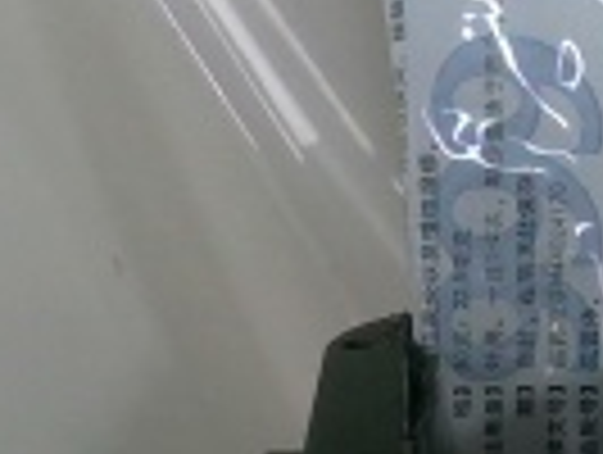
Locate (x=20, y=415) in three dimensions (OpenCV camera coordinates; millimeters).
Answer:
(-54, 37, 196)

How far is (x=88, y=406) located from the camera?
0.192m

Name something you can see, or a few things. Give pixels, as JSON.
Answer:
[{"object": "white ointment tube", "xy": [528, 147]}]

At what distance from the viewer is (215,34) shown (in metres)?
0.175

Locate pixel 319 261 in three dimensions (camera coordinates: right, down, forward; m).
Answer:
(0.004, 0.006, 0.177)

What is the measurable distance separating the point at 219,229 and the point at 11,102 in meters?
0.043

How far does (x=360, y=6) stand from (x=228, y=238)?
1.81 inches

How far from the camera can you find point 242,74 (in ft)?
0.575

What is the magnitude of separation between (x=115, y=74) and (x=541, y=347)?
0.373ft

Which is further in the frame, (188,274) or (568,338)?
(188,274)

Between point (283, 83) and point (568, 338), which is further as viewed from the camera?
point (283, 83)

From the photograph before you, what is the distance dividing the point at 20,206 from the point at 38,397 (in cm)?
3.6

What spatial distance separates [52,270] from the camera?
18.9cm

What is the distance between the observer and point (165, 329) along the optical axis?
186mm

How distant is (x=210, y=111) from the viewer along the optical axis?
17.8 centimetres

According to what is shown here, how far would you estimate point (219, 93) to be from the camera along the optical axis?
17.7 centimetres

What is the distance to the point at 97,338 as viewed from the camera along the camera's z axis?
0.189 metres
